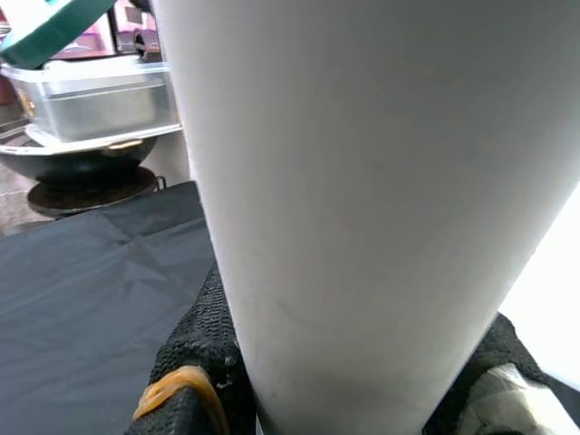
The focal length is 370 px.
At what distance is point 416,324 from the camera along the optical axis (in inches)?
2.37

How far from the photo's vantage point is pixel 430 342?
63 mm

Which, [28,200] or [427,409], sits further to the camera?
[28,200]

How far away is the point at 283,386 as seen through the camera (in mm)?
64

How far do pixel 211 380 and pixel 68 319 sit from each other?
37.8 centimetres

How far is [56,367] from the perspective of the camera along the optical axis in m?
0.32

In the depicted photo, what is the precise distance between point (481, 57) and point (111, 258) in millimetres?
477

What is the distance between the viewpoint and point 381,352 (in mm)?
63

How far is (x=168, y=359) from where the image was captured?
6.2cm

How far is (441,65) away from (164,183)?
2.075 feet

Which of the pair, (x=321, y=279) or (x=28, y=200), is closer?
(x=321, y=279)

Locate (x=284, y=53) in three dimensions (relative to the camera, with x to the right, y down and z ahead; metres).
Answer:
(-0.001, -0.019, 0.043)

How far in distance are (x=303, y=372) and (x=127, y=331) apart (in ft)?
1.14

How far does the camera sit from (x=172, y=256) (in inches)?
18.05

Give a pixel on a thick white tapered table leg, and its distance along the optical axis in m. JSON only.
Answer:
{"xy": [362, 208], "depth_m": 0.051}

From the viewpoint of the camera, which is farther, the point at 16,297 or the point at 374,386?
the point at 16,297

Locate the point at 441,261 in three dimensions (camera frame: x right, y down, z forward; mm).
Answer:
(22, 7, 54)

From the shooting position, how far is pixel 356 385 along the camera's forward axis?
6.7 cm
